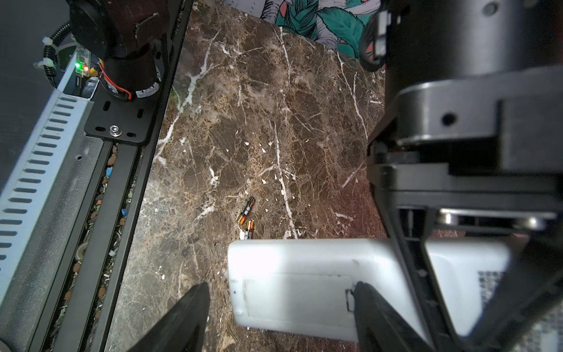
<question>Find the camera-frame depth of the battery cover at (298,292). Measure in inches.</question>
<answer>4.0 in.</answer>
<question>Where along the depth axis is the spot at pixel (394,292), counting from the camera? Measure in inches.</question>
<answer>That's 3.5 in.</answer>
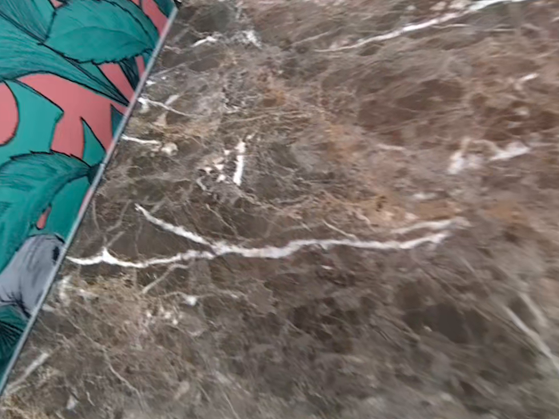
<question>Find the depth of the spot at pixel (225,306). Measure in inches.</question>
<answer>9.9 in.</answer>
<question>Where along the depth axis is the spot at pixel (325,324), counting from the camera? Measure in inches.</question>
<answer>That's 9.2 in.</answer>
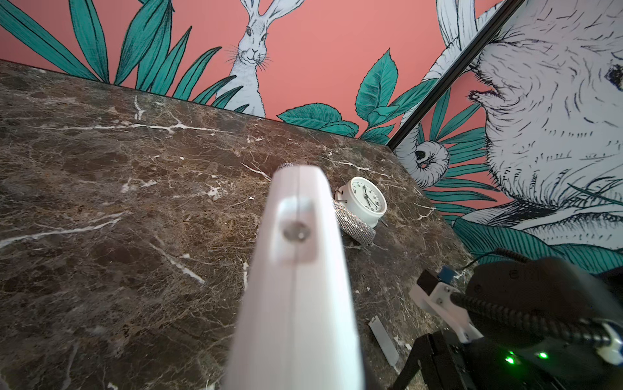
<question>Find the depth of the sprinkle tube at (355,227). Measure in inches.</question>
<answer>17.2 in.</answer>
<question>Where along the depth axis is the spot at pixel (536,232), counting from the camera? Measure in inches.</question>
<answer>That's 23.5 in.</answer>
